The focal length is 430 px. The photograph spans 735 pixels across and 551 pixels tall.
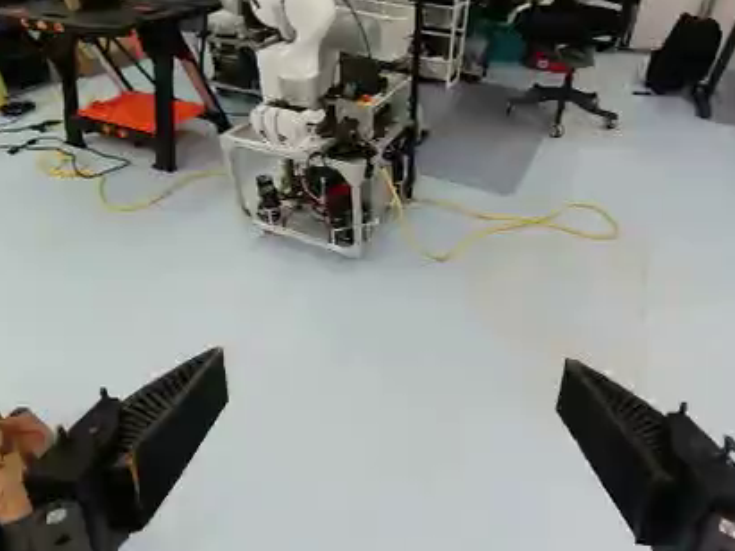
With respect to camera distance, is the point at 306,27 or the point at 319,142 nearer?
the point at 306,27

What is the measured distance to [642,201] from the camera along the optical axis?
1.816m

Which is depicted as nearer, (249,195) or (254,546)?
(254,546)

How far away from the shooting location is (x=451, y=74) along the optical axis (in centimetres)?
283.6

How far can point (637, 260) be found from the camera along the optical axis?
1.522 m

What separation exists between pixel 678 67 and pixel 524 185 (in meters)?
1.923

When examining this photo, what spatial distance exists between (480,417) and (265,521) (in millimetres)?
545

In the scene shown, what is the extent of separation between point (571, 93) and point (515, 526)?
2.381 metres

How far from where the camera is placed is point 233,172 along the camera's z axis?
1.462m

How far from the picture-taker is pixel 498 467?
0.974 meters

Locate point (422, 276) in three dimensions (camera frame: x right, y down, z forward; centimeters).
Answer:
(18.8, 0.7, 147.1)

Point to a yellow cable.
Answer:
(533, 222)

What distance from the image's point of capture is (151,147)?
2.226m

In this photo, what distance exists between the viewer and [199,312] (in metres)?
1.363

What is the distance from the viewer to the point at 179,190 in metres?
1.914

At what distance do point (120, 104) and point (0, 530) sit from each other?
8.490 feet

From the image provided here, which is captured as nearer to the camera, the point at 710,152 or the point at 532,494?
the point at 532,494

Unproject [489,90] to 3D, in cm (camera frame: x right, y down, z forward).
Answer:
(84.0, -128.4, 292.0)
